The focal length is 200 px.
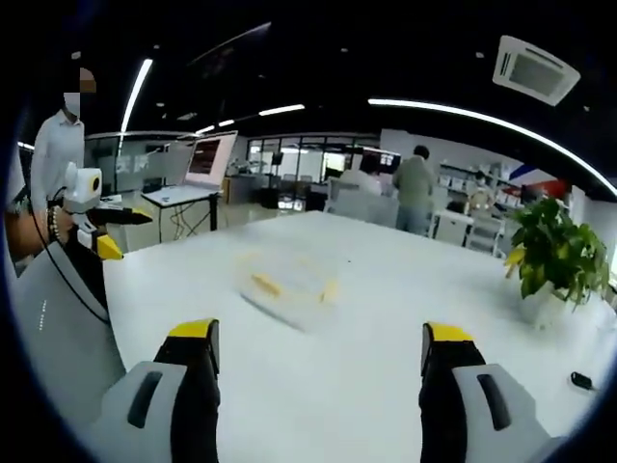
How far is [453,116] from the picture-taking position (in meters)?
3.710

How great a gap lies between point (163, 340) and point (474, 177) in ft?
20.634

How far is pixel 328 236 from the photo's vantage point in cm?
81.5

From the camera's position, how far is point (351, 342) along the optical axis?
28.8 centimetres

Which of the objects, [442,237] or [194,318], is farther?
[442,237]

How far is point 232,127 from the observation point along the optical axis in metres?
5.546

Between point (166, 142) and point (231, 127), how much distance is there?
2.195 meters

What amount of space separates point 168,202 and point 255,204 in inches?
189.52

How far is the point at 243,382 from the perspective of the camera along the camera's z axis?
0.193 meters

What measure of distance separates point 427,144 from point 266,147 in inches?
195.58

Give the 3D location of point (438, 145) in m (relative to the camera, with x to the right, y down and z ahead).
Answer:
(3.471, -2.564, 4.697)

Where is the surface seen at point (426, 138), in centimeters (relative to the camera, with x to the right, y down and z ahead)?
(318.4, -279.5, 483.8)

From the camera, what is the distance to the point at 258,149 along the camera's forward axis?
6008 millimetres

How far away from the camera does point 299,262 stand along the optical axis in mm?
555

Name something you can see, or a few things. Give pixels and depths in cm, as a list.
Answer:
- table (386, 318): 35.1 cm

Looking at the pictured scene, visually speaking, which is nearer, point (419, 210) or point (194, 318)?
point (194, 318)

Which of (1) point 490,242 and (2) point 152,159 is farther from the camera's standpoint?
(2) point 152,159

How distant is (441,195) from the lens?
2664 millimetres
